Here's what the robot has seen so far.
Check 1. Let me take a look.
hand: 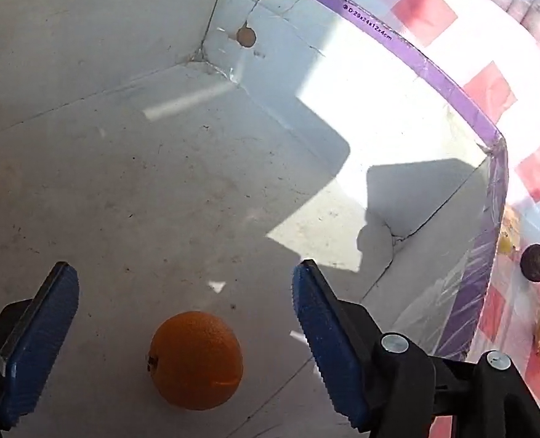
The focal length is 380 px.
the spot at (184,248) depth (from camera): 9 inches.
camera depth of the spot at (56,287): 3 inches.
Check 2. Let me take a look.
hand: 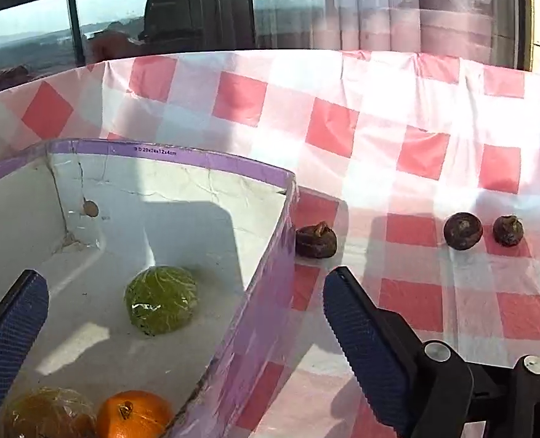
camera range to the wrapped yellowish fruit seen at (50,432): 6 inches.
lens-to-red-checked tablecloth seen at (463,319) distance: 11 inches.
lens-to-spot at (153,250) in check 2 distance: 13 inches.
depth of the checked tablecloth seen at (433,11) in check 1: 13 inches.
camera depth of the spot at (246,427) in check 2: 8 inches.
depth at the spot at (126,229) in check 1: 8 inches.
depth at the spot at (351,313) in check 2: 4 inches.
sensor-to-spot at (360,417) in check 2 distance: 9 inches.
